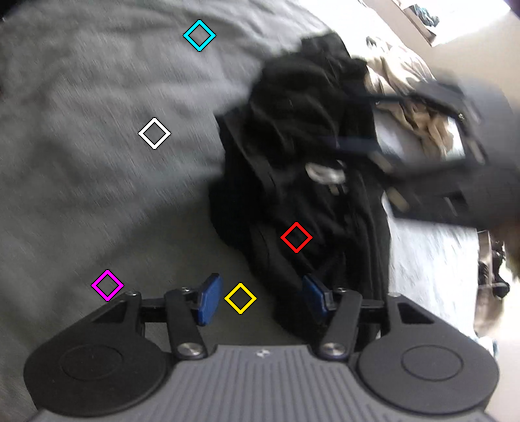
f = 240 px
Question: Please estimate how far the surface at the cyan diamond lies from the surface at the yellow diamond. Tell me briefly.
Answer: 29.2cm or so.

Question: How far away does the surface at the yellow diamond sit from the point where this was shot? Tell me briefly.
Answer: Estimated at 18.3cm.

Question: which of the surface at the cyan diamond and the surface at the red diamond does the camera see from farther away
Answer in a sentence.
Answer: I think the surface at the cyan diamond.

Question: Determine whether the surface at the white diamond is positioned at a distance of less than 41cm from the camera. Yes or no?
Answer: Yes

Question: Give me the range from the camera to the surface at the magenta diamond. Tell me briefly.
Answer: 13.3cm.

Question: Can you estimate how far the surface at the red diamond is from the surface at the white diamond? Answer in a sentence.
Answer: They're about 14.1cm apart.

